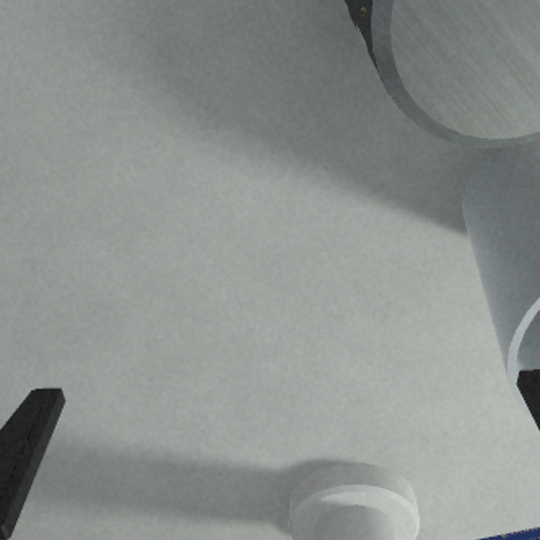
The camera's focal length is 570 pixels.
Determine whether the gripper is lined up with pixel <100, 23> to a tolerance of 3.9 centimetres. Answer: nope
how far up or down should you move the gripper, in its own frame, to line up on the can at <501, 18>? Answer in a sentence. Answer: The up/down offset of the can at <501, 18> from the tool axis, in the tool frame, is 6.7 centimetres up.
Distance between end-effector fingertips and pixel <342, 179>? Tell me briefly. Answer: The distance from the fingertips to pixel <342, 179> is 17.3 centimetres.
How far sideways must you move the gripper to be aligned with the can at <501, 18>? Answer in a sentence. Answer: The side offset from the fingertips to the can at <501, 18> works out to 4.9 centimetres right.
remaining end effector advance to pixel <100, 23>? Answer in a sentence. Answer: Along where the gripper points, the separation between its tips and pixel <100, 23> is 17.3 centimetres.
